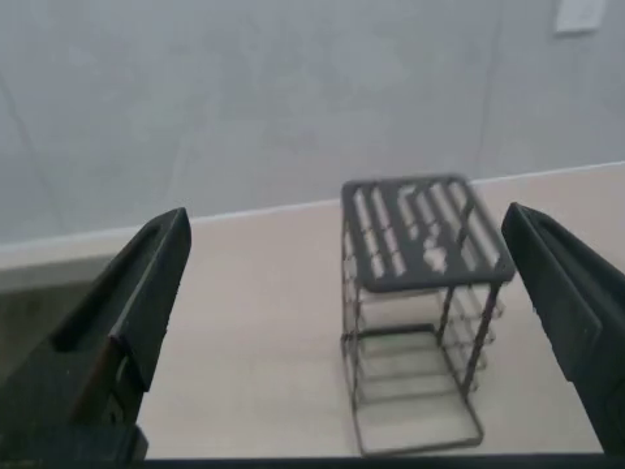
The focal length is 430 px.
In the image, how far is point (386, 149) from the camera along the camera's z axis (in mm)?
812

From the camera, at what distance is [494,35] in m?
0.745

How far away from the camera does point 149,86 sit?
0.679 meters

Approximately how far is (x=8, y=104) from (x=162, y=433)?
1.831 ft

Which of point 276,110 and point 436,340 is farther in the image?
point 276,110

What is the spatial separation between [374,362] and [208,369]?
0.648 feet

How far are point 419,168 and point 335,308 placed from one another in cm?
39.4

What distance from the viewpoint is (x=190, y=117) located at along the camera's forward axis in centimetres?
71.5

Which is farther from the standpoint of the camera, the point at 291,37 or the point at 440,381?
the point at 291,37

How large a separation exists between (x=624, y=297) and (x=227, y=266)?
62.7 cm

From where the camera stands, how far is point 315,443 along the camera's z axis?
418 mm

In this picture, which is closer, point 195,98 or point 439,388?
point 439,388

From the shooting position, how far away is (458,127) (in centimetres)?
82.0

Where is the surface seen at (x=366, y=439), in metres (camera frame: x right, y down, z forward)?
(0.054, 0.205, 0.416)

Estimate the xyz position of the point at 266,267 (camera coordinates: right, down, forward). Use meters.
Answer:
(-0.074, 0.053, 0.674)

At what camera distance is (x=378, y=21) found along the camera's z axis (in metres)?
0.696

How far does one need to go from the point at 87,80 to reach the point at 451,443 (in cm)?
70.4

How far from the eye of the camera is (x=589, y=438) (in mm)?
416

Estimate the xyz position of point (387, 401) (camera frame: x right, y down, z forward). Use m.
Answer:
(0.081, 0.181, 0.452)

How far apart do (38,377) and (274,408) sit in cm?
41.4

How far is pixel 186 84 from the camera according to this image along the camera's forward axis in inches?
27.06
